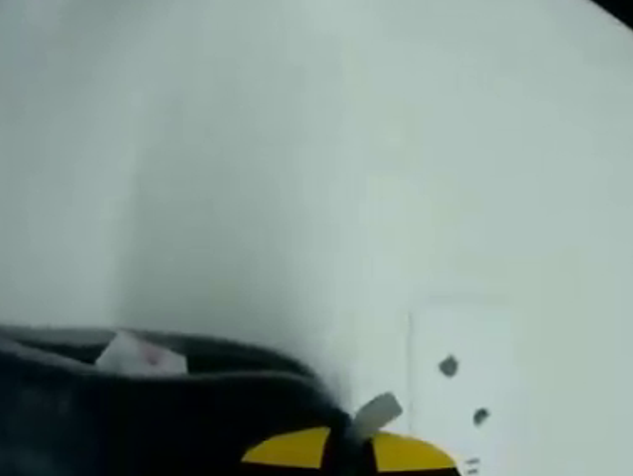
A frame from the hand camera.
(1) Is the point at (561,414) less than 10 centimetres out from the lens?
Solution: No
(2) farther from camera: the point at (301,468) or the point at (182,170)?
Solution: point at (182,170)
(3) From the point at (561,414), how far is the point at (182,170)? I need it in centimeters. A rough figure will do. Just the number.
Solution: 27
(4) Distance of the point at (405,268) from the lens? I need it in centimeters. A rough figure will do. Just the number.
Solution: 18
(5) i need the depth for the point at (193,303)
I need it in centimeters. A rough figure will do. Just the number.
Solution: 16
(6) What depth does the camera see the point at (405,227) at? I need it in centimeters. A rough figure will do. Just the number.
Solution: 18
